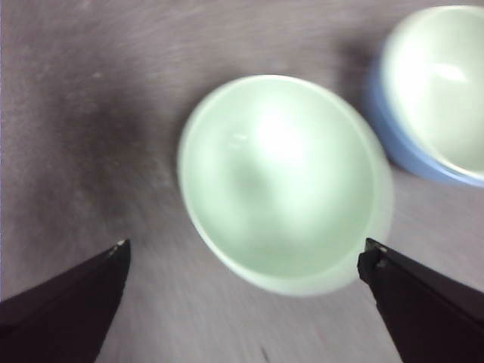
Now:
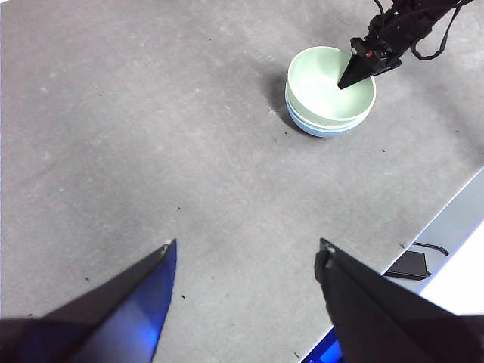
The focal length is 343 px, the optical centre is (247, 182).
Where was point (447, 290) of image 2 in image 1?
out of view
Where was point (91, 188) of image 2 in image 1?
[153, 93]
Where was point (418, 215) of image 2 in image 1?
out of view
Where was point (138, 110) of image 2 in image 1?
out of view
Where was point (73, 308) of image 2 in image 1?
on the gripper
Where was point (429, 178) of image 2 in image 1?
out of view
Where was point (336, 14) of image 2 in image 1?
out of view
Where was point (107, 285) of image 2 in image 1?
on the gripper
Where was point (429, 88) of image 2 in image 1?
out of view
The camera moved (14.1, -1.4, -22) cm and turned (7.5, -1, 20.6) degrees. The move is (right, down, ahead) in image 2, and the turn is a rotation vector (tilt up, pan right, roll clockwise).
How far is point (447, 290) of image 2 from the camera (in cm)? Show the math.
Same point in image 1: out of view, so can't triangulate
Depth by eye ≈ 50.1 cm
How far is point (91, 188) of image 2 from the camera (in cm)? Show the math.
Same point in image 1: (153, 93)
Lens distortion: small
Without the rotation = (153, 93) rotated by (-7.5, 1, -20.6) degrees = (144, 175)
Shift in x = 144 − 91 = 53 px
Pixels from centre = 144 − 247 = -103 px
Depth = (focal length × move right − pixels from centre × move ahead) / shift = (343 × 14.1 − (-103) × (-22)) / 53 = (4836.3 − 2266) / 53 = 2570.3 / 53 = 48.5 cm
